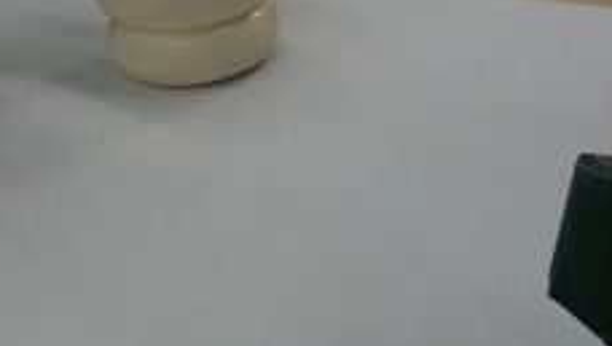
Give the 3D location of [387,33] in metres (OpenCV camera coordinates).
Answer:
(0.049, -0.086, 0.375)

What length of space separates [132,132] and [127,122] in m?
0.012

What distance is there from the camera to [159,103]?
1.014ft

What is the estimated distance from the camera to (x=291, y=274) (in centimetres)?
20.0

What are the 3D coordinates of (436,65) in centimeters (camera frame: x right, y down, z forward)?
(6.9, -5.8, 33.2)

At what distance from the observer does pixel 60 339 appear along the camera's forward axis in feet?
0.578

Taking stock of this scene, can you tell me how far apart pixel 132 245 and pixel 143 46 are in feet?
0.446

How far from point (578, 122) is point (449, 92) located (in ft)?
0.193

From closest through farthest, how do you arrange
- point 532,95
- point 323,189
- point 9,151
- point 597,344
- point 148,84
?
point 597,344
point 323,189
point 9,151
point 532,95
point 148,84

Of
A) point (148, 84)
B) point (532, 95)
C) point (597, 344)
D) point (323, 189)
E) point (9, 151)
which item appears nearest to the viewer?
point (597, 344)

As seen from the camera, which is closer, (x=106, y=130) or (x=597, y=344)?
(x=597, y=344)

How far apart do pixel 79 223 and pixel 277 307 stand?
0.092 m

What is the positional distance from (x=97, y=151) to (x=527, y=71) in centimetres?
22.2

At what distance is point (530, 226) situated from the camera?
0.713ft

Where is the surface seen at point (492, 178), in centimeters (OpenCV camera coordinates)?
(7.2, 0.2, 24.3)

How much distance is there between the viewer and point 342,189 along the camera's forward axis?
0.240m

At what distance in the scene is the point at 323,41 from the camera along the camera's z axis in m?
0.370

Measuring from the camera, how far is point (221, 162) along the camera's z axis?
0.259 meters

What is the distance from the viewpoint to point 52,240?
21.7 centimetres

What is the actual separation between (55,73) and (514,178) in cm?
26.6

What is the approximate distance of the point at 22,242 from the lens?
0.705 feet

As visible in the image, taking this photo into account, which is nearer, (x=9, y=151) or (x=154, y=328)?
(x=154, y=328)

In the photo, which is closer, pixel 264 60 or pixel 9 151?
pixel 9 151
